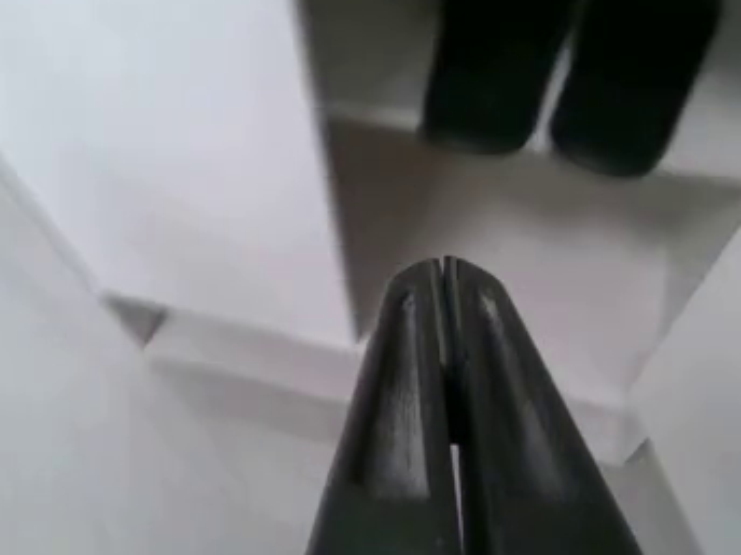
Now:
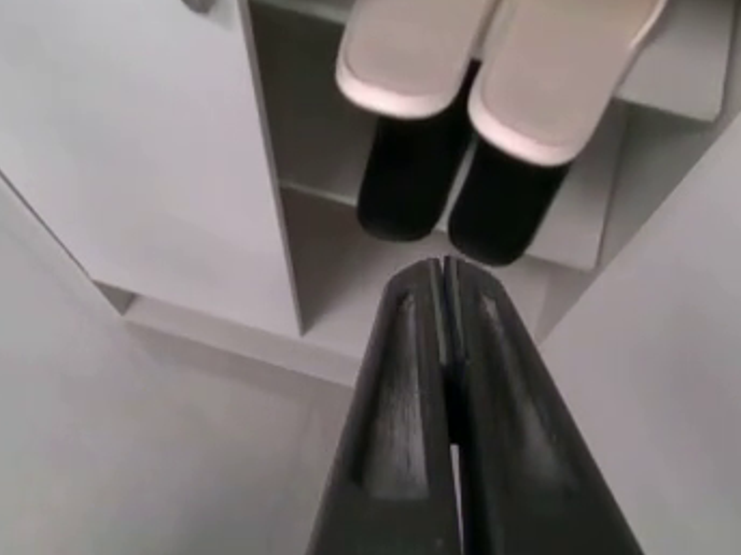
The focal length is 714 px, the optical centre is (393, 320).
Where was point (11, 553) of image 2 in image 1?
out of view
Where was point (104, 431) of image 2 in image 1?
[123, 485]
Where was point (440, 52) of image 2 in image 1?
out of view
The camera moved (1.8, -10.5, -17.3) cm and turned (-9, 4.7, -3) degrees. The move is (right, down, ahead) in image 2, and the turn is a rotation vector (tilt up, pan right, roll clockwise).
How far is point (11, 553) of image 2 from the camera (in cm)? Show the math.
Same point in image 1: out of view, so can't triangulate
Estimated depth ~ 92.0 cm
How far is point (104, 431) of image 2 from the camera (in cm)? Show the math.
Same point in image 1: (123, 485)
Lens distortion: small
Without the rotation = (123, 485) rotated by (9, -4.7, 3) degrees = (55, 358)
Shift in y = 358 - 431 = -73 px
Pixels from centre = 358 - 320 = 38 px
Depth = (focal length * move down - pixels from centre * move ahead) / shift = (714 * (-10.5) - 38 * (-17.3)) / (-73) = (-7497 - (-657.4)) / (-73) = -6839.6 / (-73) = 93.7 cm
